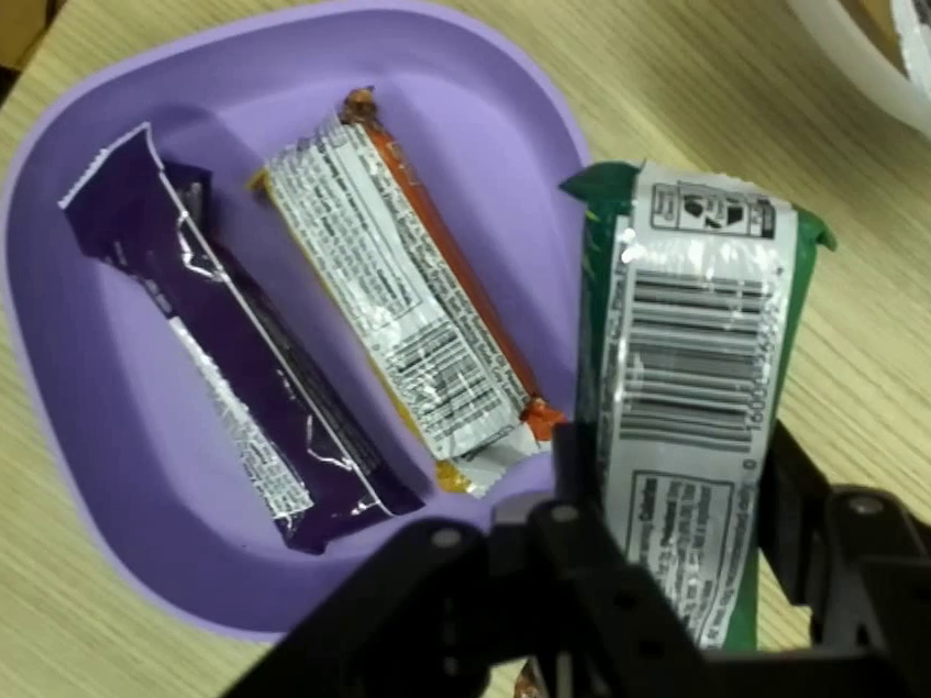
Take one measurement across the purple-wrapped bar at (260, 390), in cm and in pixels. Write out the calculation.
True size ≈ 13.8 cm
Edge pixels: (105, 149), (351, 531)
Size in the image = √((351 - 105)² + (531 - 149)²) = 454 px
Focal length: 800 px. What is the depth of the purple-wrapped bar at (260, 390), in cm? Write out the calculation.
Depth = focal length × true size / size in the image = 800 × 13.8 / 454 = 24.3 cm
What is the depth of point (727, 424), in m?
0.15
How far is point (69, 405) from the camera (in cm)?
25.5
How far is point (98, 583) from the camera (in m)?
0.29
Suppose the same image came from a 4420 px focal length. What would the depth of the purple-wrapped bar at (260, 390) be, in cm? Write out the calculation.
Depth = focal length × true size / size in the image = 4420 × 13.8 / 454 = 134.4 cm
